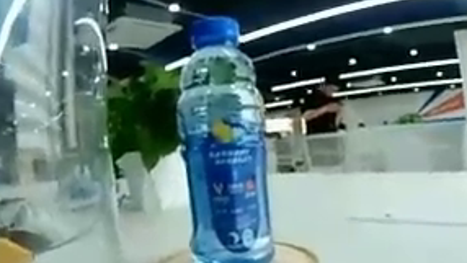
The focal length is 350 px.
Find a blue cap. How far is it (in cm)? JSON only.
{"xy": [219, 30], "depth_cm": 25.5}
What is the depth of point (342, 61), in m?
5.022
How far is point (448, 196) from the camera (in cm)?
57.2
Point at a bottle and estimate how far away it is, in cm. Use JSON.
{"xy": [219, 103], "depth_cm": 24.6}
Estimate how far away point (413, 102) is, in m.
4.788
